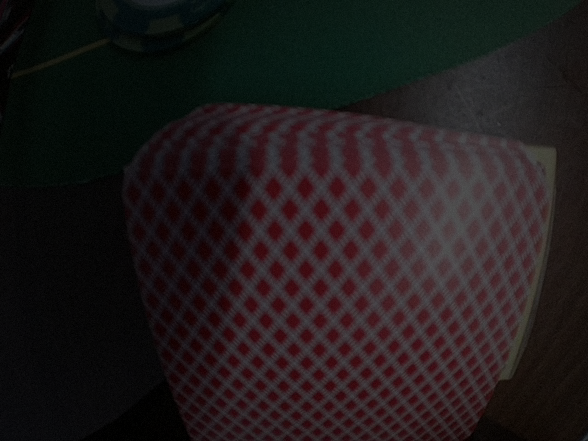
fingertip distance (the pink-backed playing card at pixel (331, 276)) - 6.8 centimeters
